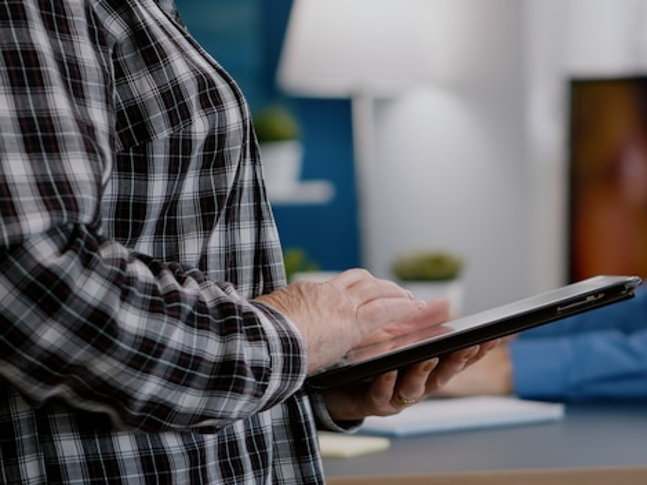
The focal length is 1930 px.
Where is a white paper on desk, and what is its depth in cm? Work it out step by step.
Position in the image: (462, 415)
Endpoints: (360, 427), (563, 407)
Size in pixels = sqrt((563 - 360)^2 + (427 - 407)^2) = 204 px
Physical size: about 25.1 cm
Depth = focal length * physical size / size in pixels = 1930 * 25.1 / 204 = 237.5 cm
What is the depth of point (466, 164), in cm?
475.1
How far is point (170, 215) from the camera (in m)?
1.81
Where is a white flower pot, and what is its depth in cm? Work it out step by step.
Position in the image: (282, 168)
Endpoints: (279, 201), (282, 142)
Size in pixels = sqrt((282 - 279)^2 + (201 - 142)^2) = 59 px
Physical size: about 13.7 cm
Depth = focal length * physical size / size in pixels = 1930 * 13.7 / 59 = 448.2 cm
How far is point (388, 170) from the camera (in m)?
4.82
